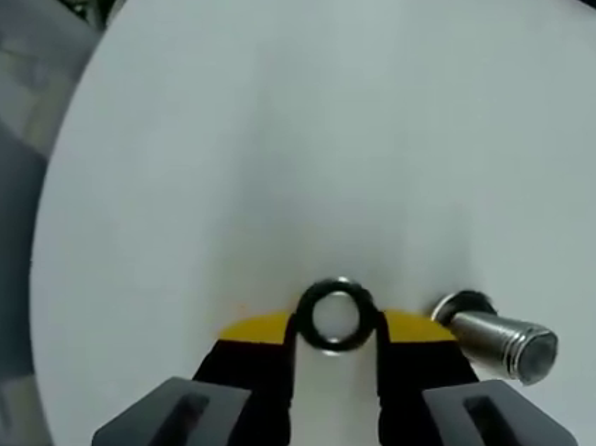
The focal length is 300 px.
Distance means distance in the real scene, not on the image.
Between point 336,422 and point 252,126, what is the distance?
151 millimetres

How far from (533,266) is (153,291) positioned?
19.3cm

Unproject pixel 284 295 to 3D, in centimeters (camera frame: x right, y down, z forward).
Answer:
(-0.6, 3.2, 13.0)

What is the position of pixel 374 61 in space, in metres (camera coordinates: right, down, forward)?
(0.042, -0.089, 0.145)

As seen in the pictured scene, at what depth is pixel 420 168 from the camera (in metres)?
0.13

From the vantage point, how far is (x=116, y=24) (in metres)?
0.18

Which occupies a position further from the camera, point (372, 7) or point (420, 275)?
point (372, 7)

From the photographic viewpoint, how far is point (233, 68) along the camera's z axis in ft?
0.50

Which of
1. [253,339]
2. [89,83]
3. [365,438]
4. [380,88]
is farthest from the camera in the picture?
[89,83]

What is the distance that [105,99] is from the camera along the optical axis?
16.1cm

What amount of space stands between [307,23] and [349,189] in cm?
11.0

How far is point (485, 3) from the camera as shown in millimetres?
147

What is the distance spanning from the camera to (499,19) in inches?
5.66

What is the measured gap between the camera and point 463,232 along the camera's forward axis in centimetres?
12.6

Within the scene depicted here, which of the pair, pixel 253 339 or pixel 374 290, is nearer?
pixel 253 339

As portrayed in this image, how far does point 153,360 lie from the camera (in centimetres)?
13.1

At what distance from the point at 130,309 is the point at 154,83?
13.2 centimetres

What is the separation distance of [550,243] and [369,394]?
0.12m

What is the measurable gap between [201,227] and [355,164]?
7.9 centimetres

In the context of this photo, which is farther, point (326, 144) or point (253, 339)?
point (326, 144)

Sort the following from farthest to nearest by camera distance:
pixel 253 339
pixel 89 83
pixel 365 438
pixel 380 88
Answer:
pixel 89 83
pixel 380 88
pixel 365 438
pixel 253 339

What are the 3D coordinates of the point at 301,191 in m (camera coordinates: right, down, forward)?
(0.002, -0.015, 0.137)

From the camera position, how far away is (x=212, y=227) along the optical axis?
0.454ft
